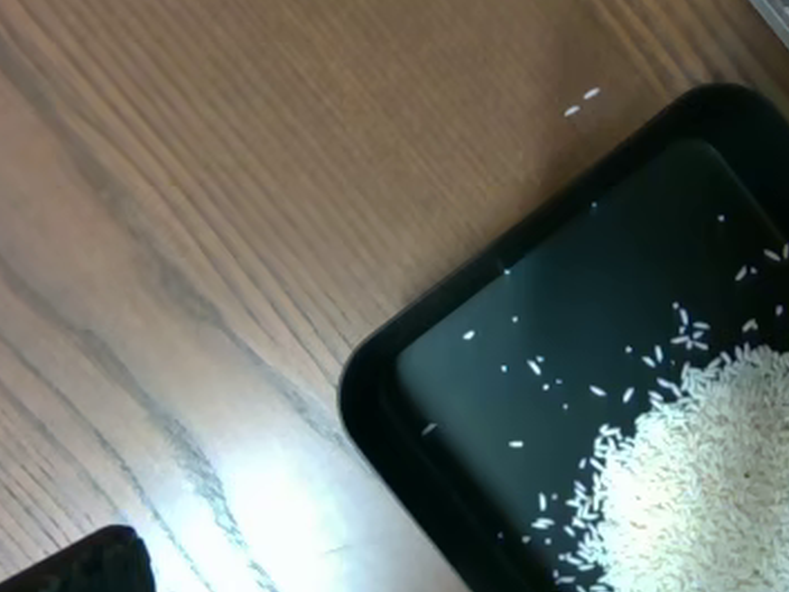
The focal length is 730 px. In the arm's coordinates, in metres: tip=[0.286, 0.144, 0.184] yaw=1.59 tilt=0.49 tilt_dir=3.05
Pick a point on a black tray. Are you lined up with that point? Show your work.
Black tray: pixel (713, 191)
Spot straight below the gripper: (460, 407)
Gap right in the picture ≈ 0.099 m
Gap up in the picture ≈ 0.086 m
Picture right, in the arm's axes = (cos(yaw), sin(yaw)) = (cos(1.59), sin(1.59)) = (-0.019, 1.000)
Picture up, in the arm's axes = (-sin(yaw), cos(yaw)) = (-1.000, -0.019)
Move = gap right · picture right + gap up · picture up = 0.099 · (-0.019, 1.000) + 0.086 · (-1.000, -0.019) = (-0.088, 0.097) m
New position = tip + move = (0.286, 0.144) + (-0.088, 0.097) = (0.198, 0.241) m
Length of the move = √((-0.088)² + 0.097²) = 0.131 m
Lined up (within 0.02 m)? 0.131 ≥ 0.02, so no
